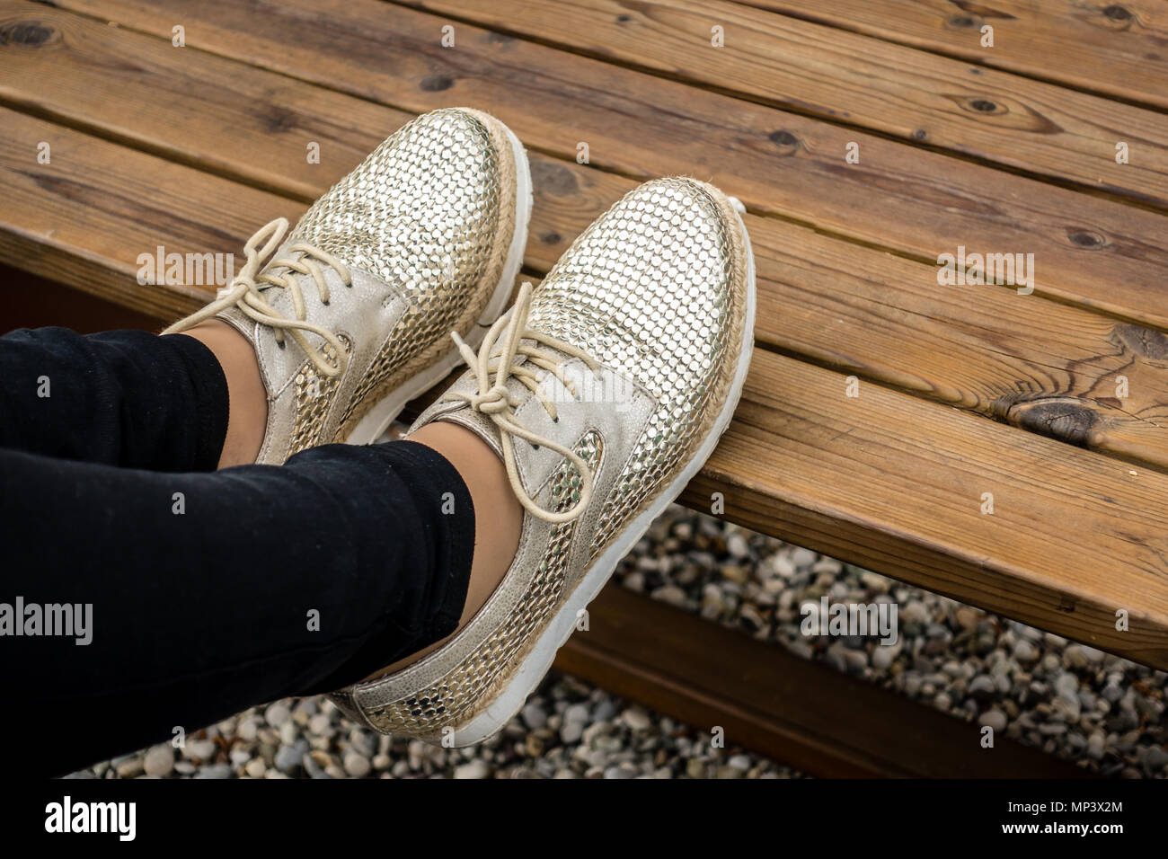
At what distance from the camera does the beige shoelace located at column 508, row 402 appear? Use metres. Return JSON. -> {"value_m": 0.538}
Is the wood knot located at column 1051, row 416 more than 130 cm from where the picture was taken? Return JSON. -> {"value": false}
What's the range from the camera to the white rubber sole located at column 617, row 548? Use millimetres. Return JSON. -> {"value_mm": 589}
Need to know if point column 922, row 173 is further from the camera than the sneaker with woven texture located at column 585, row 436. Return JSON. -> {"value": true}
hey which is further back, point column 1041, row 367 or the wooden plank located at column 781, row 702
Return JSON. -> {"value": "wooden plank located at column 781, row 702"}
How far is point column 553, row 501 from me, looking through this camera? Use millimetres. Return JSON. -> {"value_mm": 540}
